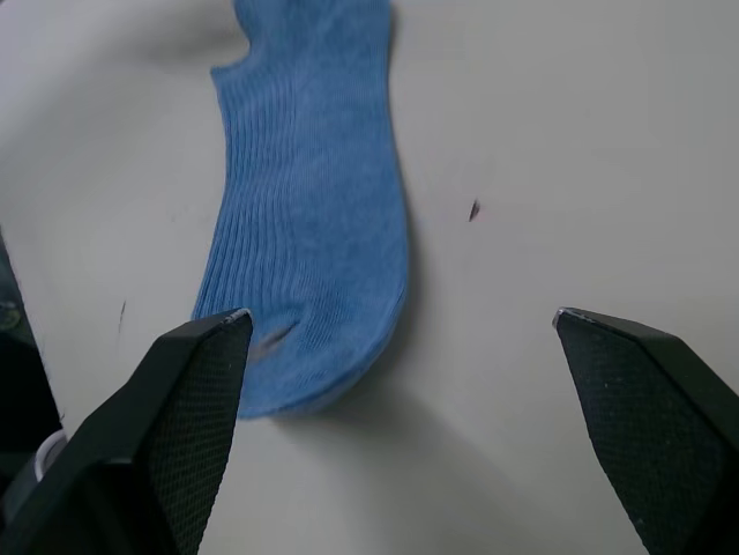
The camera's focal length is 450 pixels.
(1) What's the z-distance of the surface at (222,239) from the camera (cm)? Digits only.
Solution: 18
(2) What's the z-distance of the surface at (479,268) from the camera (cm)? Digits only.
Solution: 14
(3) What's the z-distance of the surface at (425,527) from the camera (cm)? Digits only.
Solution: 11
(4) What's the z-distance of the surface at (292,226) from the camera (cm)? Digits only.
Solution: 17
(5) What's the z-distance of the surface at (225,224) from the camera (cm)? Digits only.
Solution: 18
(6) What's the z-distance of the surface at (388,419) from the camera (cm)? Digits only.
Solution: 13
